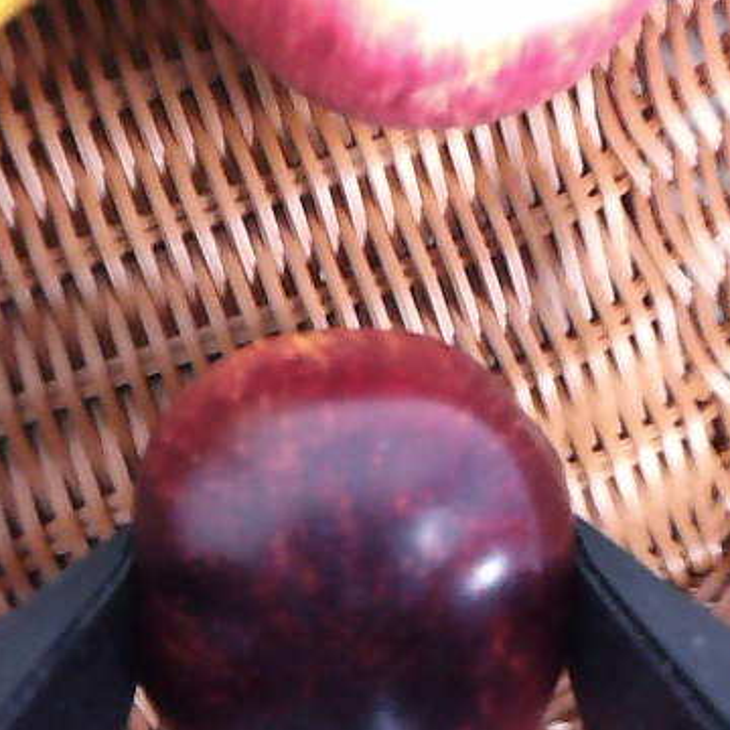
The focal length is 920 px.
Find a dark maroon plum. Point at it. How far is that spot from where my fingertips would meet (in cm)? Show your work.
Where the fingertips would meet: at (363, 547), depth ~ 12.3 cm
Dark maroon plum: at (355, 532), depth ~ 9.7 cm
Forward = object depth - fingertip depth = 9.7 - 12.3 = -2.6 cm
Right of the fingertips ~ -0.1 cm
Down from the fingertips ~ -0.8 cm
Straight-line distance = sqrt(forward**2 + right**2 + down**2) = sqrt((-2.6)**2 + (-0.1)**2 + (-0.8)**2) = 2.7 cm
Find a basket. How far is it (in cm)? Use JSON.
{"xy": [716, 258], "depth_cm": 15.9}
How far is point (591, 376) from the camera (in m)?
0.170
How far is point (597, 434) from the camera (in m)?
0.171
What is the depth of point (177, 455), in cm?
10.6
